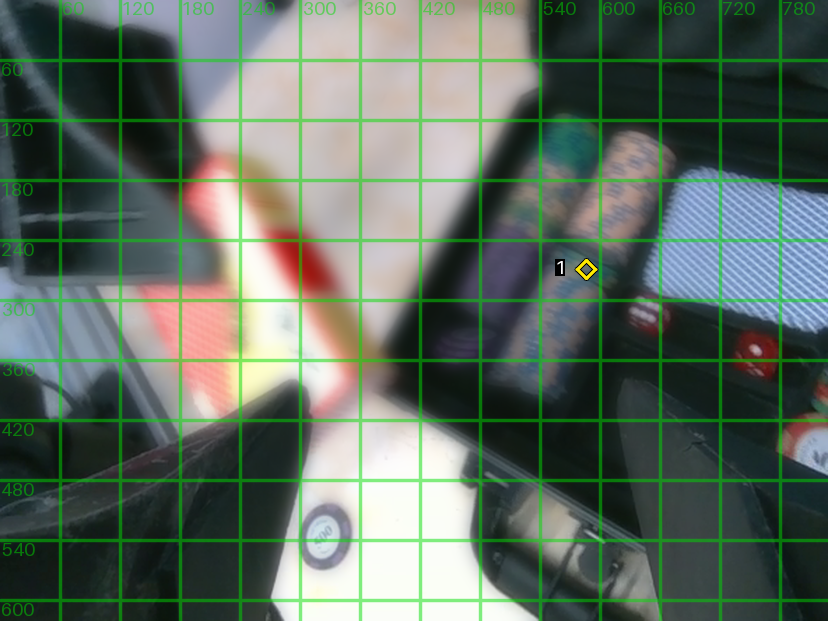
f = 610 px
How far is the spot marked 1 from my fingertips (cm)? 19.0
